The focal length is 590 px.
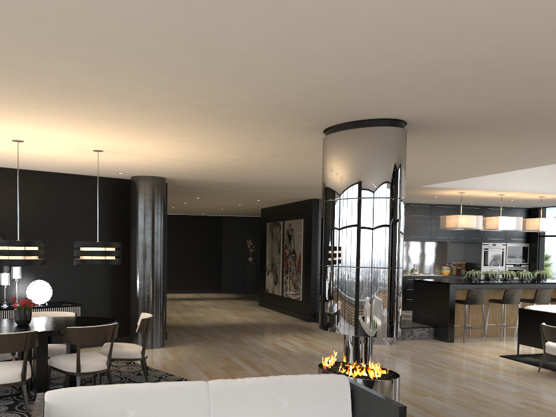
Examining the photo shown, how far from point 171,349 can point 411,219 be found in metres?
7.01

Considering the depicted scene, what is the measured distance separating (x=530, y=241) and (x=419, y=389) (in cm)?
941

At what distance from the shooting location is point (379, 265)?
4971mm

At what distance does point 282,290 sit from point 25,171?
757 cm

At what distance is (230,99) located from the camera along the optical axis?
446 centimetres

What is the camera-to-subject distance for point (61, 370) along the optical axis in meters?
5.92

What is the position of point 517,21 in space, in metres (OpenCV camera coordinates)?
(1.14, -0.88, 2.95)

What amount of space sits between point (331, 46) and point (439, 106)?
5.26 feet

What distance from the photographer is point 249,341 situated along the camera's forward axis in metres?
10.0

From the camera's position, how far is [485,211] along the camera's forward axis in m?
14.5

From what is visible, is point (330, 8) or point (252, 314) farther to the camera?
point (252, 314)

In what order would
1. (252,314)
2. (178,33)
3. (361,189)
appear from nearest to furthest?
(178,33) < (361,189) < (252,314)

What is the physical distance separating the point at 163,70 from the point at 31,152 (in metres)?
3.99

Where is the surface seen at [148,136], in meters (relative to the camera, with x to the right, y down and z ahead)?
(-1.29, -0.72, 5.93)

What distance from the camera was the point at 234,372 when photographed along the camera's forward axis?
7.47 metres

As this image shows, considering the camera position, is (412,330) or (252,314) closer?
(412,330)

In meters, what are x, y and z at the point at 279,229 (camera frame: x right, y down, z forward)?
(0.05, 0.53, 14.89)

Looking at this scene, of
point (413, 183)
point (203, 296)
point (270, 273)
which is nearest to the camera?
point (413, 183)

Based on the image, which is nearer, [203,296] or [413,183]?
[413,183]

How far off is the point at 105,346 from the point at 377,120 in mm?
4104

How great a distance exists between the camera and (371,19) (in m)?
2.94

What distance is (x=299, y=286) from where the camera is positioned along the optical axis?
1347cm

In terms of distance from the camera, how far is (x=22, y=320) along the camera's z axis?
6.07m
